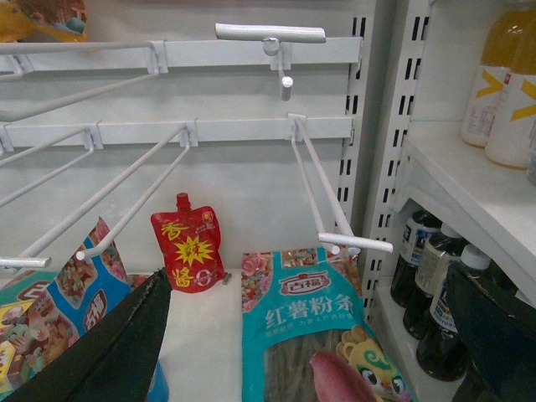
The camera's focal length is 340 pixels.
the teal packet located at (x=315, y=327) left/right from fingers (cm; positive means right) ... 4
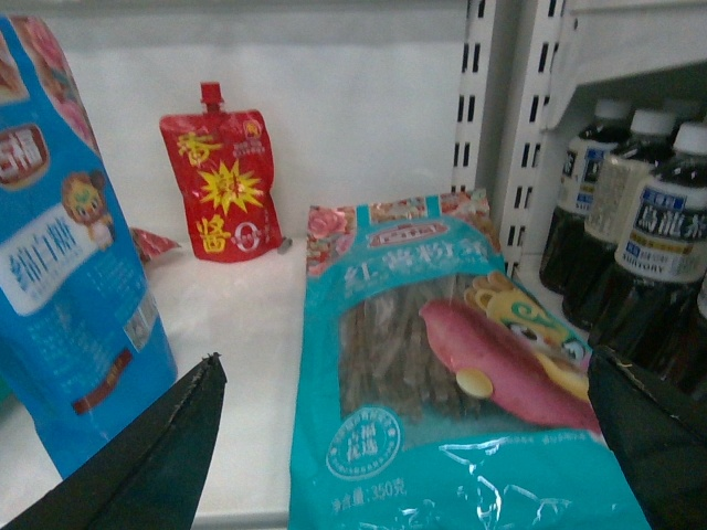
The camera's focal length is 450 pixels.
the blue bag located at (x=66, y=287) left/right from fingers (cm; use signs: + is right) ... -16
